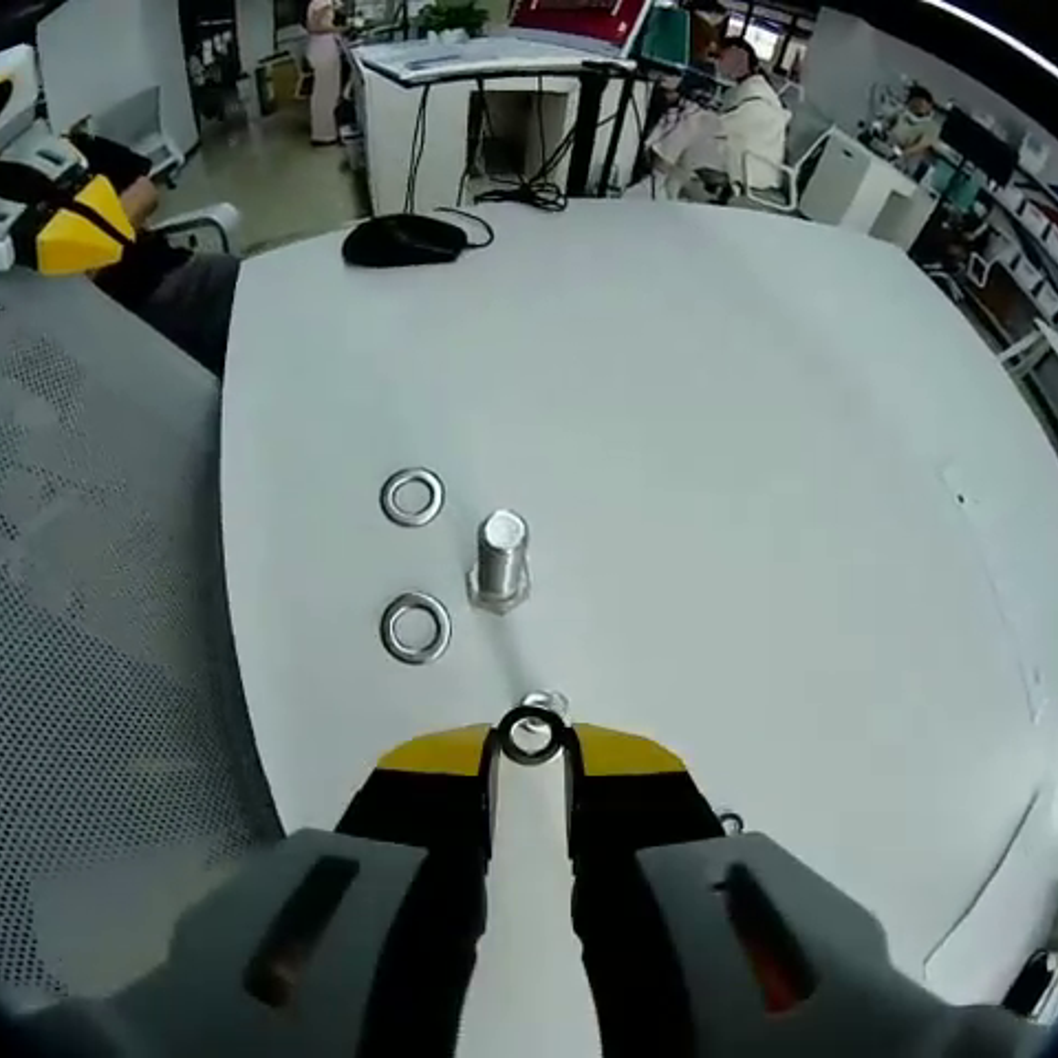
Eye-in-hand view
Can you estimate how wide the small washer at x=417, y=474 actually is in centimeters? No need to be exact. Answer: approx. 4 cm
What depth would a depth sensor at the camera report for the small washer at x=417, y=474 in centimeters? No need to be exact. Answer: approx. 26 cm
